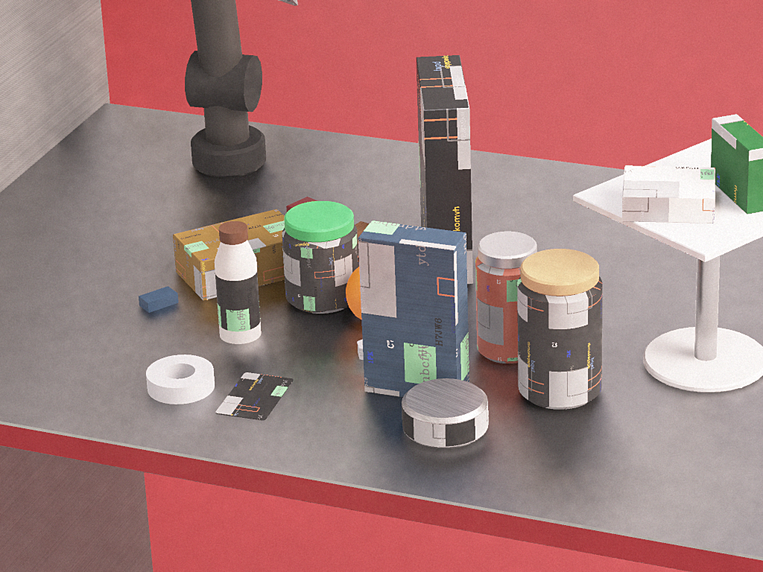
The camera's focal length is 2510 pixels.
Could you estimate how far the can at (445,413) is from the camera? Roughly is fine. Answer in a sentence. The scene depth at the can at (445,413) is 8 ft.
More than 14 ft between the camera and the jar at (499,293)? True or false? False
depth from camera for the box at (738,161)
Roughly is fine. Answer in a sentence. In camera coordinates, the box at (738,161) has a depth of 8 ft.
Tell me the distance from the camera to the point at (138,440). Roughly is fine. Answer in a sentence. The image puts the point at (138,440) at a depth of 8 ft.
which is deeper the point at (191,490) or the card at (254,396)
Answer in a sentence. Between the point at (191,490) and the card at (254,396), the more distant from the lens is the point at (191,490).
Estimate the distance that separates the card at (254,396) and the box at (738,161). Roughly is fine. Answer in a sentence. The Euclidean distance from the card at (254,396) to the box at (738,161) measures 2 ft.
